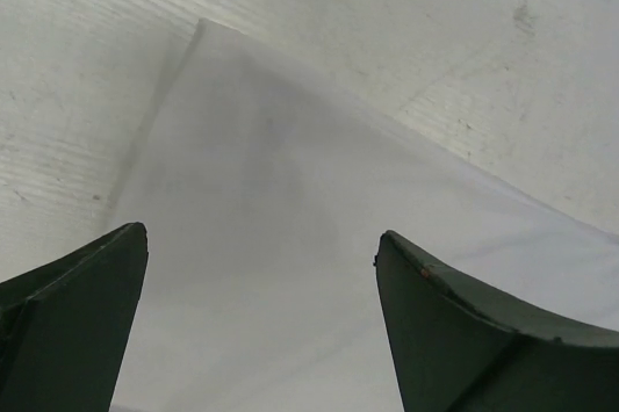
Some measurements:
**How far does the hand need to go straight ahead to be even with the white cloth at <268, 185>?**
0.076 meters

